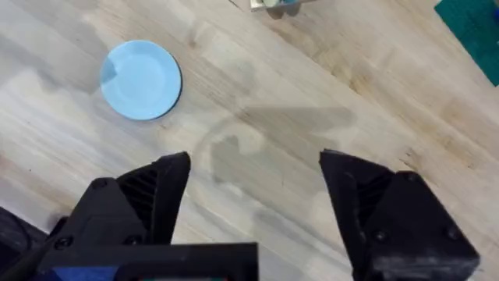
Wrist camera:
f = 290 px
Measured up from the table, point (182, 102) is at 0.0 cm.
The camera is 43.6 cm above the table.
